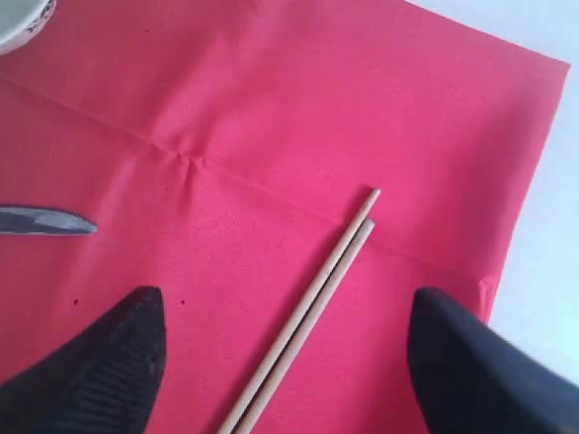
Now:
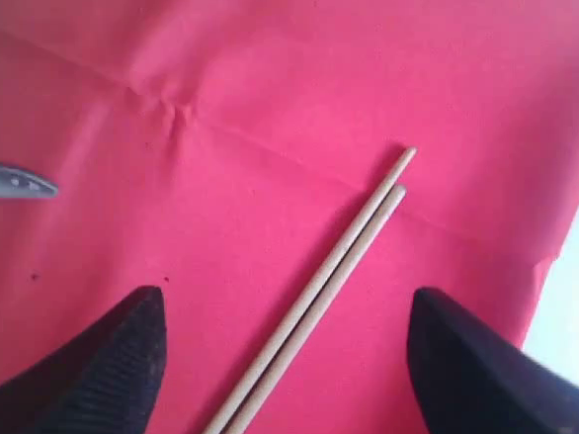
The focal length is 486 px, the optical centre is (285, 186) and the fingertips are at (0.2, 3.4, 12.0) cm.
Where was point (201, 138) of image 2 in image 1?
[210, 184]
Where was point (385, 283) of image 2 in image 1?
[362, 301]
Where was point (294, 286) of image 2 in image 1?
[287, 305]
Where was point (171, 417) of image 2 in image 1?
[186, 422]
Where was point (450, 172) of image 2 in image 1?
[409, 208]
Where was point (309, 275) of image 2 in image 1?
[299, 296]
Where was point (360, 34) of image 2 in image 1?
[334, 99]
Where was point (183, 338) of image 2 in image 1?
[196, 352]
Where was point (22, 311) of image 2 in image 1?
[65, 331]
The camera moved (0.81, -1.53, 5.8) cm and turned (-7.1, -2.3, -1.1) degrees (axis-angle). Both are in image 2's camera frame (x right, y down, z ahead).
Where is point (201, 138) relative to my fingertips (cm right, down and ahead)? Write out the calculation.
In image 1: (210, 184)
Lens distortion: small
Corrected for the turn = (210, 184) rotated by (7.1, 2.3, 1.1) degrees = (230, 122)
Parallax in x = 230 - 201 = 29 px
Pixels from centre = 230 - 285 = -55 px
Depth = (focal length × move right - pixels from centre × move ahead) / parallax = (486 × 0.81 - (-55) × 5.8) / 29 = (393.66 - (-319)) / 29 = 712.66 / 29 = 24.6 cm
Right of the camera = (x - centre x) × depth / focal length = (201 - 285) × 24.6 / 486 = -4.3 cm
Down from the camera = (y - centre y) × depth / focal length = (138 - 186) × 24.6 / 486 = -2.4 cm
From the fingertips = (right, down, depth) - fingertips = (-4.3, -2.4, 24.6) - (0.2, 3.4, 12.0) = (-4.5, -5.8, 12.6) cm
Between the fingers? no
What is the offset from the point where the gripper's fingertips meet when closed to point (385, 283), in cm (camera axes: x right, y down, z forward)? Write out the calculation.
In image 1: (362, 301)
Lens distortion: small
Corrected for the turn = (362, 301) rotated by (7.1, 2.3, 1.1) degrees = (379, 241)
Parallax in y = 241 - 283 = -42 px
Pixels from centre = 241 - 186 = 55 px
Depth = (focal length × move down - pixels from centre × move ahead) / parallax = (486 × (-1.53) - 55 × 5.8) / (-42) = (-743.58 - 319) / (-42) = -1062.58 / (-42) = 25.3 cm
Right of the camera = (x - centre x) × depth / focal length = (385 - 285) × 25.3 / 486 = 5.2 cm
Down from the camera = (y - centre y) × depth / focal length = (283 - 186) × 25.3 / 486 = 5.0 cm
From the fingertips = (right, down, depth) - fingertips = (5.2, 5.0, 25.3) - (0.2, 3.4, 12.0) = (5.0, 1.6, 13.3) cm
Between the fingers? no
